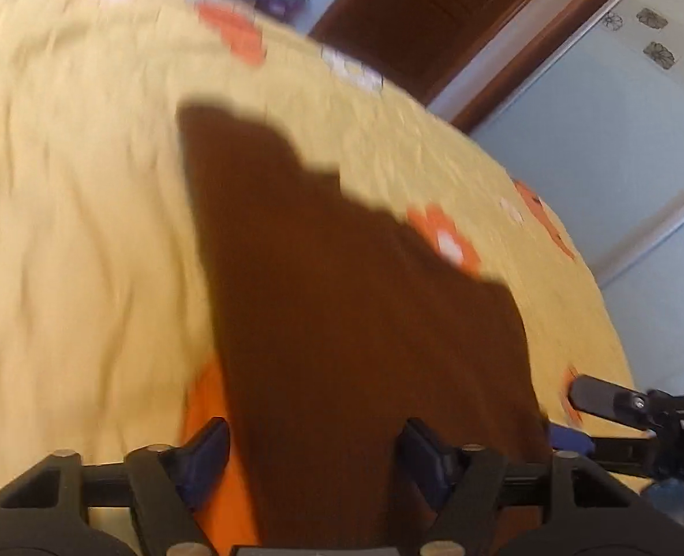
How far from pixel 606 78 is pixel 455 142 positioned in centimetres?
90.9

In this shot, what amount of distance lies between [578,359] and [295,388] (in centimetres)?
40.8

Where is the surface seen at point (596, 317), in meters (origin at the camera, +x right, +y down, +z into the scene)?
(0.405, 0.053, 0.603)

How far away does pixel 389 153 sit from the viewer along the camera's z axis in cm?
43.9

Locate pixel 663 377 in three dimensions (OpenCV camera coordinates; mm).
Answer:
(715, 193, 746)

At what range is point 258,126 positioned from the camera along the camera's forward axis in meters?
0.306

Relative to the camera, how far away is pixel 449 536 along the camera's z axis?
0.062 m

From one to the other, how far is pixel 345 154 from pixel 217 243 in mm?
201

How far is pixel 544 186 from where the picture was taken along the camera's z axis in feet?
4.002

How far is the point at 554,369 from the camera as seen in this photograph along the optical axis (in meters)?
0.392

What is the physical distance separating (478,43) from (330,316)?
109.24 inches

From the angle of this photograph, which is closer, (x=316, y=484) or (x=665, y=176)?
(x=316, y=484)

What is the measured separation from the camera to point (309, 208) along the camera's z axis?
0.268 metres

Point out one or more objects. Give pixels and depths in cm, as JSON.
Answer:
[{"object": "brown door", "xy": [438, 7], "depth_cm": 215.3}, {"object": "dark brown garment", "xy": [323, 314], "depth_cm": 21.5}, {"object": "yellow flowered bedspread", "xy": [34, 226], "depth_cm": 15.6}, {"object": "pale blue wardrobe", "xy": [640, 140], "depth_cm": 94.7}]

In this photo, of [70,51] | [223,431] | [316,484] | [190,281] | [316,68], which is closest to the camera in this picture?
[223,431]

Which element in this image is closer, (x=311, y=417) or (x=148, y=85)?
(x=311, y=417)

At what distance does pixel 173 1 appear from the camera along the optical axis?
381mm

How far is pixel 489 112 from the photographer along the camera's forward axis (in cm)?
146.2
